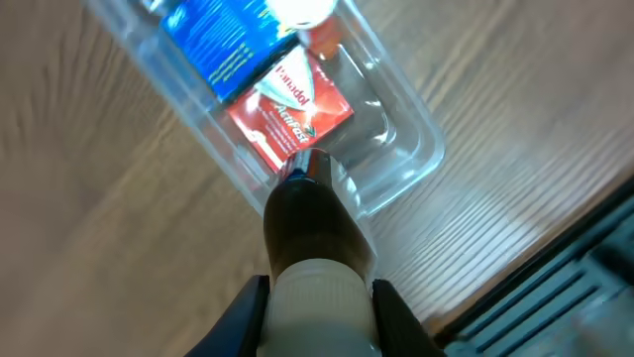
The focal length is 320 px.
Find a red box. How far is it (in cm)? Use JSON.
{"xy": [293, 107], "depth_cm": 27.3}
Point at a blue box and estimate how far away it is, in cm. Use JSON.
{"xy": [228, 34], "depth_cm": 26.1}
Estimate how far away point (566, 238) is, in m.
0.313
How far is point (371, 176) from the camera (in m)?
0.316
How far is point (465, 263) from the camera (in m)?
0.329
